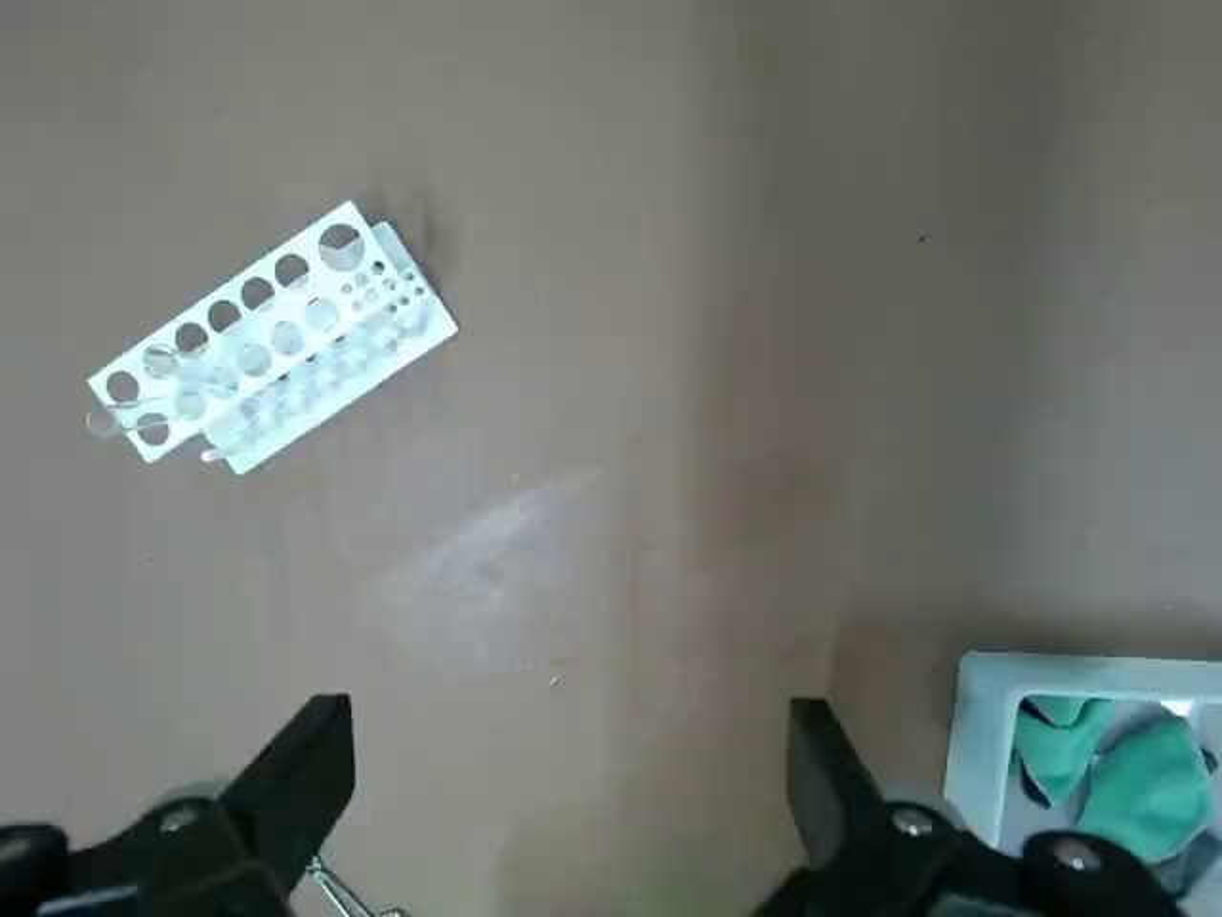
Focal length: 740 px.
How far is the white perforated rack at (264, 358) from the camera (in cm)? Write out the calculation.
Physical size ≈ 23.7 cm
Edges: (134, 444), (411, 260)
Size in the image = √((411 - 134)² + (444 - 260)²) = 333 px
Depth = focal length × physical size / size in the image = 740 × 23.7 / 333 = 52.7 cm
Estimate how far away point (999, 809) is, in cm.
57.6
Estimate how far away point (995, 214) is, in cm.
58.2
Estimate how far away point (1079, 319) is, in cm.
59.7
